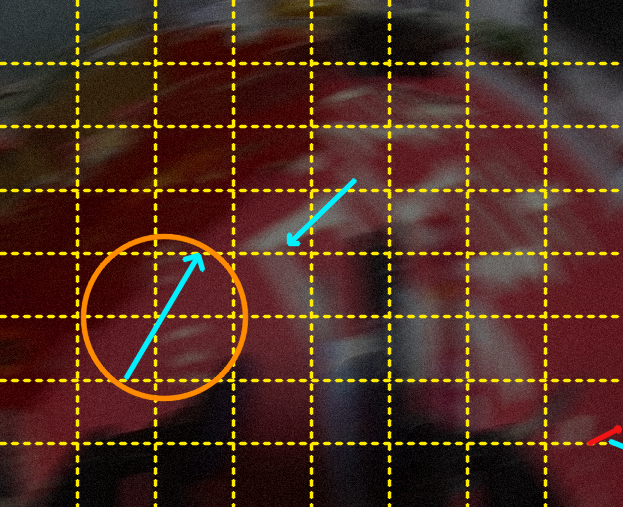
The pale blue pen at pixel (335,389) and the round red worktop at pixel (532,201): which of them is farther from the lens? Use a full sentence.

Measured from the camera, the farther of the pale blue pen at pixel (335,389) and the round red worktop at pixel (532,201) is the round red worktop.

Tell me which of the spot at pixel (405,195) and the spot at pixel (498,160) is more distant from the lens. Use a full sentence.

Comparing how far the spot at pixel (405,195) and the spot at pixel (498,160) are from the camera, the farther is the spot at pixel (498,160).

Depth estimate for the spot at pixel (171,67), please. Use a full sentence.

The image puts the spot at pixel (171,67) at a depth of 25.4 centimeters.

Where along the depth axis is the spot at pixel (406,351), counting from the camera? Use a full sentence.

Measured from the camera, the spot at pixel (406,351) is 12.0 centimeters away.

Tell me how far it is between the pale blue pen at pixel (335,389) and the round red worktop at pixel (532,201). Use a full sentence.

A straight line from the pale blue pen at pixel (335,389) to the round red worktop at pixel (532,201) would be 23.1 centimeters long.

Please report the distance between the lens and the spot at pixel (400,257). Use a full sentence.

The camera depth at the spot at pixel (400,257) is 14.9 centimeters.

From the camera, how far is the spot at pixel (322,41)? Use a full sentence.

The spot at pixel (322,41) has a depth from the camera of 13.9 centimeters.

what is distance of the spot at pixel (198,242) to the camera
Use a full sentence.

Along the camera's viewing axis, the spot at pixel (198,242) is 16.1 centimeters out.

